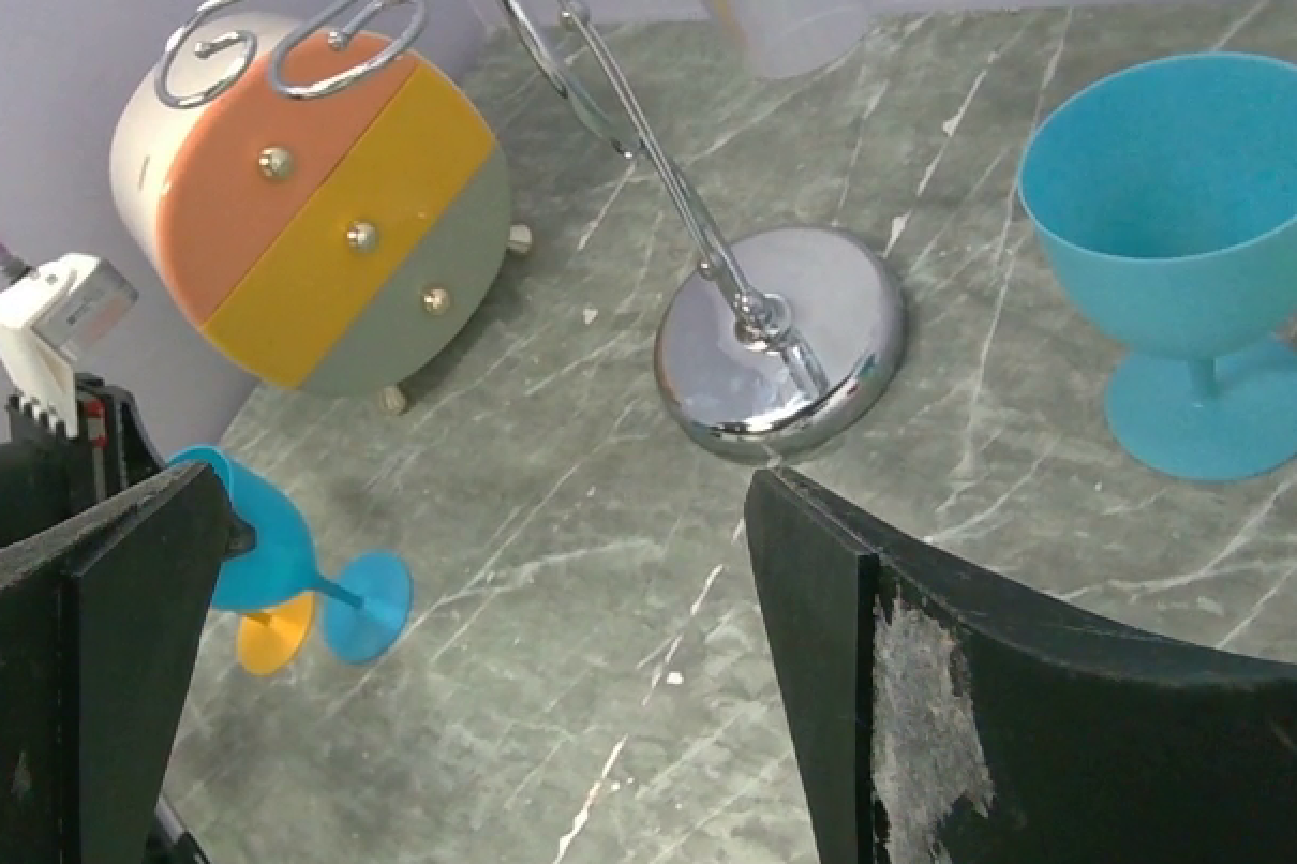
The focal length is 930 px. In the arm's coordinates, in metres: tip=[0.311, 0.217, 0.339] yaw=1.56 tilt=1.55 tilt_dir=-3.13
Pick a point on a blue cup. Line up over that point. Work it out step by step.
Blue cup: pixel (1188, 159)
Spot straight below the gripper: (964, 850)
Error right in the image ~ 0.155 m
Error up in the image ~ 0.179 m
Image right, in the arm's axes = (cos(yaw), sin(yaw)) = (cos(1.56), sin(1.56)) = (0.011, 1.000)
Image up, in the arm's axes = (-sin(yaw), cos(yaw)) = (-1.000, 0.011)
Move = error right * image right + error up * image up = 0.155 * (0.011, 1.000) + 0.179 * (-1.000, 0.011) = (-0.177, 0.157) m
Target = tip + move = (0.311, 0.217) + (-0.177, 0.157) = (0.134, 0.374) m
Distance to move = sqrt((-0.177)**2 + 0.157**2) = 0.237 m
Already lined up (within 0.02 m)? 0.237 >= 0.02, so no
